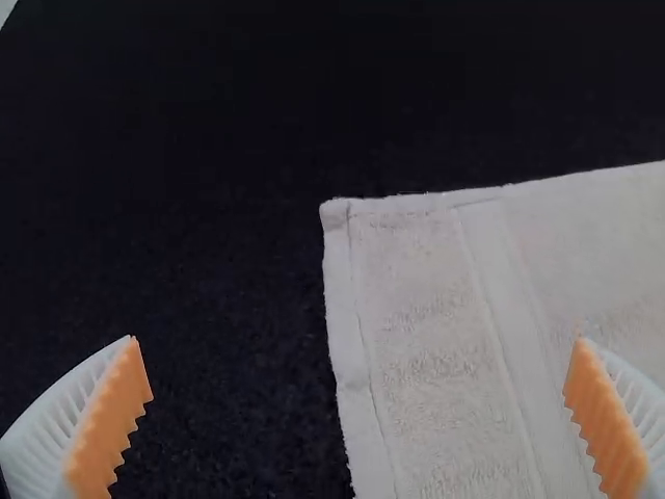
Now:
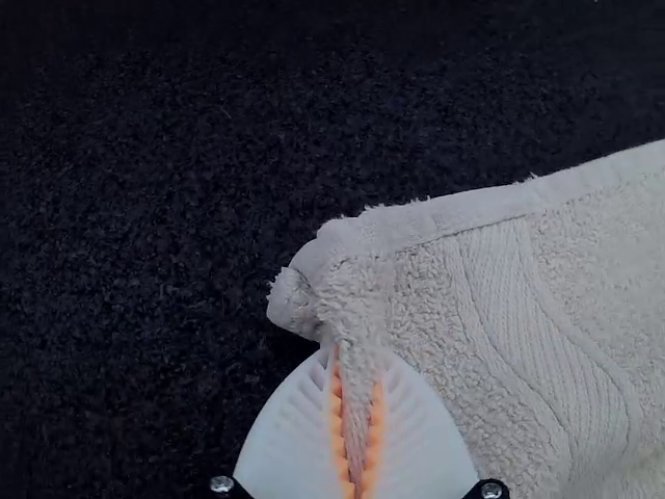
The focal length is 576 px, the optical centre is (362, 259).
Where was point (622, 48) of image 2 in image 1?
[606, 130]
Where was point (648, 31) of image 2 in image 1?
[632, 117]
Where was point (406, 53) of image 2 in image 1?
[456, 138]
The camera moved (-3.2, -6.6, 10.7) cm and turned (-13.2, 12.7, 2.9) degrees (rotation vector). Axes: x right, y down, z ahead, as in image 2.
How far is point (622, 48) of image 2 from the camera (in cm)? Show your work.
Match in image 1: (606, 130)
Lens distortion: too large to triangulate
Estimated depth ≈ 18.6 cm
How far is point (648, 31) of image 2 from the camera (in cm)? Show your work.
Match in image 1: (632, 117)
Lens distortion: too large to triangulate
Estimated depth ≈ 19.6 cm
